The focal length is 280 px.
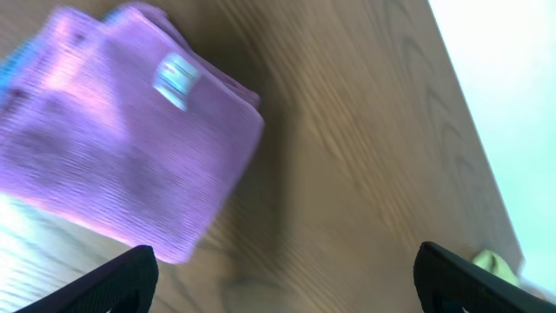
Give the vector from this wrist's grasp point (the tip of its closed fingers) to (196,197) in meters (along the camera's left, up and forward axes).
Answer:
(0.062, 0.003, 0.117)

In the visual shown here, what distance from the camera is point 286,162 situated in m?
0.36

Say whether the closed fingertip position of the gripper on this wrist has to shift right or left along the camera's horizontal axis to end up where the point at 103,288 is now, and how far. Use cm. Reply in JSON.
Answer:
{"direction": "left", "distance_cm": 4.4}

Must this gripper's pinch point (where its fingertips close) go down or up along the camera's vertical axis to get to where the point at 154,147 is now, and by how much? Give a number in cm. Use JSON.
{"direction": "up", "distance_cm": 4.0}

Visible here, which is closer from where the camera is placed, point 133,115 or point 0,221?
point 133,115

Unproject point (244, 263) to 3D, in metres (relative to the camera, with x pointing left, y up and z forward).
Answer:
(0.043, -0.128, 0.341)

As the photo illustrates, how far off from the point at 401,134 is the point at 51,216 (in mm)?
490

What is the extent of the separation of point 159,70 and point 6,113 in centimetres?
8.3

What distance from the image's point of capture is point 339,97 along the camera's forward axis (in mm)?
399

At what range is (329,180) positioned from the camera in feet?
1.33

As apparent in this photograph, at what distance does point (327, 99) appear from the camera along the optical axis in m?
0.39

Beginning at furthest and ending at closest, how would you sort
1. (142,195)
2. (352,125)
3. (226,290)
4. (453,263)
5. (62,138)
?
1. (352,125)
2. (226,290)
3. (142,195)
4. (62,138)
5. (453,263)

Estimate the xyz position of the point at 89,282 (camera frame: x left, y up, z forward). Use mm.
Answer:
(47, -31, 69)

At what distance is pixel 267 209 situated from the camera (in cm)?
35.1

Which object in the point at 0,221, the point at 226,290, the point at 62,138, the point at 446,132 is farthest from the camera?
the point at 446,132

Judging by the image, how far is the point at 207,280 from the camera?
1.036 ft

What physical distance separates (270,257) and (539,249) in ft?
3.39

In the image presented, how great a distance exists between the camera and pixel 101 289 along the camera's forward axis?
70 millimetres

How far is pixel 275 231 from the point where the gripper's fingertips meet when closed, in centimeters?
27.4

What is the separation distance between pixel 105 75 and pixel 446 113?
60.5 centimetres

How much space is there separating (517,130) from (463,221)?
0.772 ft

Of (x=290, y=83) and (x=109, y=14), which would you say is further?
(x=290, y=83)

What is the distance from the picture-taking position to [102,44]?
16.3 cm

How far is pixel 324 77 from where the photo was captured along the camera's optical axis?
38.1cm

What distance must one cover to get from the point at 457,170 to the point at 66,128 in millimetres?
701

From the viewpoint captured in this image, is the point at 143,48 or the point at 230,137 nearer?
the point at 143,48

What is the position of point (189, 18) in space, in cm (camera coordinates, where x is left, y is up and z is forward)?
(8.8, 13.6, 27.6)
